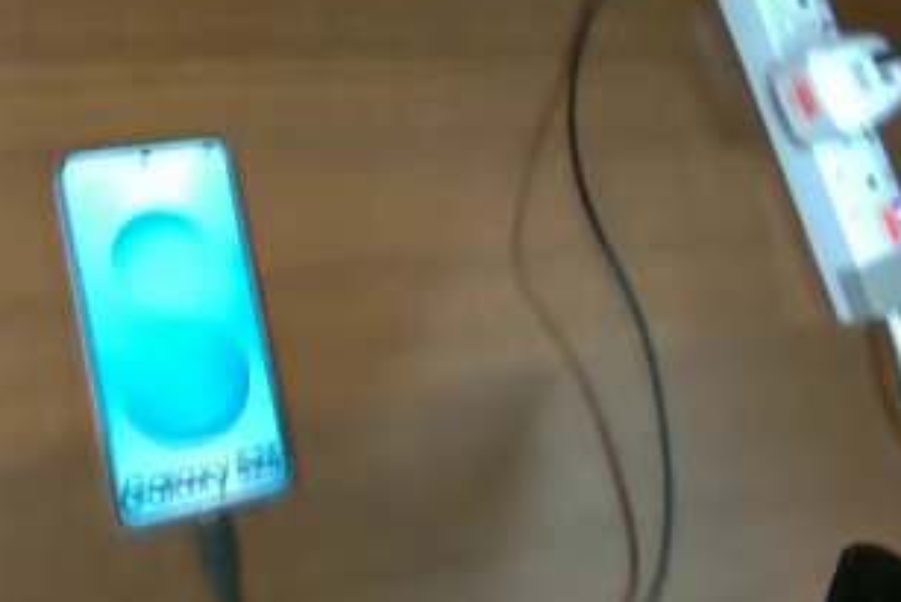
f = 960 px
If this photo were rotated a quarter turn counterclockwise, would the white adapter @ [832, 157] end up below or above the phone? Above.
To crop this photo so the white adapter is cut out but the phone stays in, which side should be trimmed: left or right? Right.
